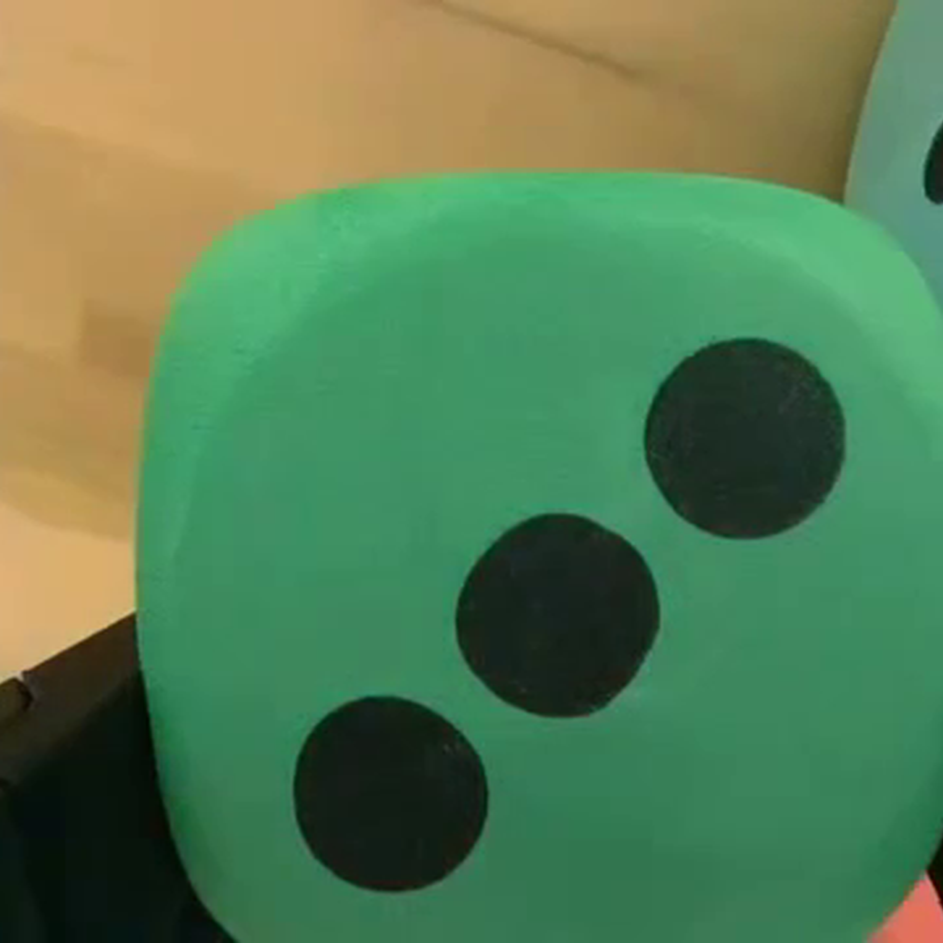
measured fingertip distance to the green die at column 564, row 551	0.038 m
